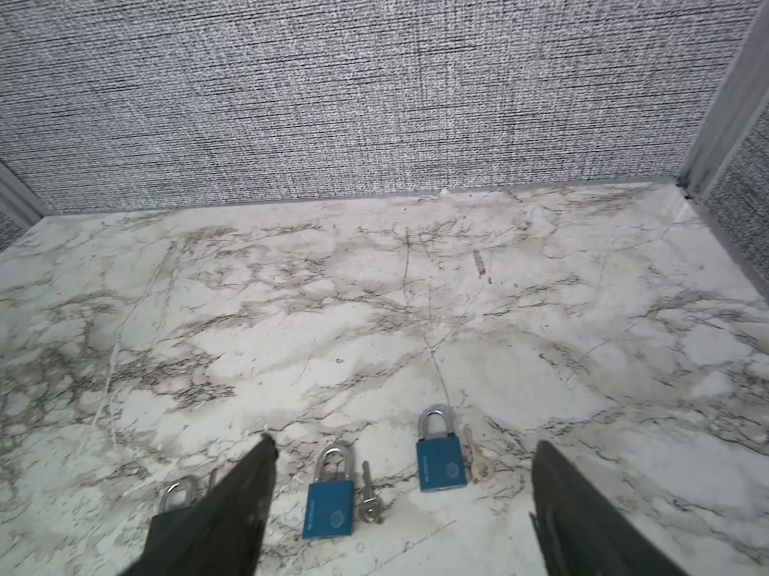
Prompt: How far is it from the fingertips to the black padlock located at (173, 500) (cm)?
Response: The fingertips are 30.5 centimetres from the black padlock located at (173, 500).

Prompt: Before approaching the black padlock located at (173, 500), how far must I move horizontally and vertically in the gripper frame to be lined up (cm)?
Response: In the end effector's frame, pointing the fingers straight at the black padlock located at (173, 500) calls for a shift of 20.1 centimetres left and 20.3 centimetres down.

